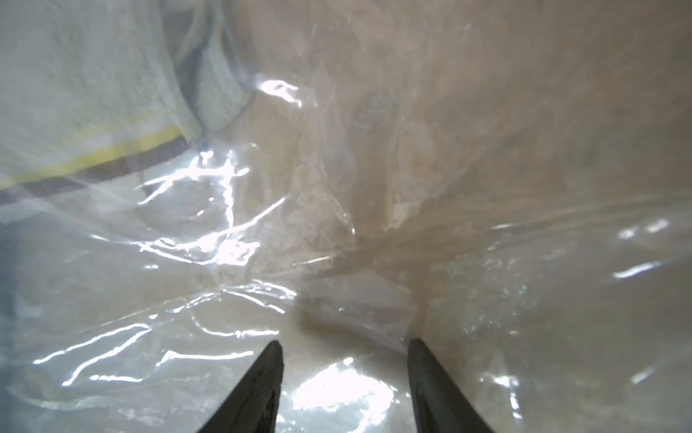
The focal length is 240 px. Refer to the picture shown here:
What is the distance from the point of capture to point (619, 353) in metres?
0.084

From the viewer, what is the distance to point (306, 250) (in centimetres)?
10.4

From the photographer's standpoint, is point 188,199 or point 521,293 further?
point 188,199

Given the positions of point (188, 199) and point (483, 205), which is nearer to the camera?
point (483, 205)

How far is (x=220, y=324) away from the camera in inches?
4.50

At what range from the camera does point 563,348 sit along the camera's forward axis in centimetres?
8.8

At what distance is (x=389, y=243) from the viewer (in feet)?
0.319

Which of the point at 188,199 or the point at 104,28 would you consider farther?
the point at 188,199

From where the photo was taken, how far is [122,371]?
12.7 cm

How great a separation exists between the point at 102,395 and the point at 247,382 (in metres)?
0.126

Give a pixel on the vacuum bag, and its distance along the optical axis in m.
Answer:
[337,224], 0.101 m

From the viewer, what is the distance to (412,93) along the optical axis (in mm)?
91

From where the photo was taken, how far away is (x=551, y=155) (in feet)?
0.278

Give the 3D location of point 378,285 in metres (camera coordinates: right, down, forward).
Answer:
(0.014, 0.027, 0.099)

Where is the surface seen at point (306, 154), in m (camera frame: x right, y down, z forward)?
(-0.015, -0.024, 0.100)

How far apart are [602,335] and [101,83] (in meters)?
0.192

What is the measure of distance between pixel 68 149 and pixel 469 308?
0.160 metres

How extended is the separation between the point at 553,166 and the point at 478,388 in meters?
0.081
